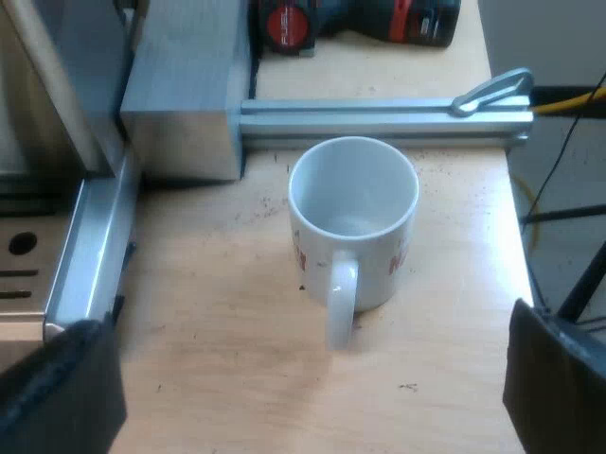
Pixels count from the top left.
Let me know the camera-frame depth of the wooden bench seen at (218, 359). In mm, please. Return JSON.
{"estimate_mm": 397}

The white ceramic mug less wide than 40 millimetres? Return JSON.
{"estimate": false}

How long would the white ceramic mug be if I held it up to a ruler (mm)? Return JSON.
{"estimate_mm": 122}

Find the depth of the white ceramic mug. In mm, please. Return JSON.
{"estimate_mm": 410}

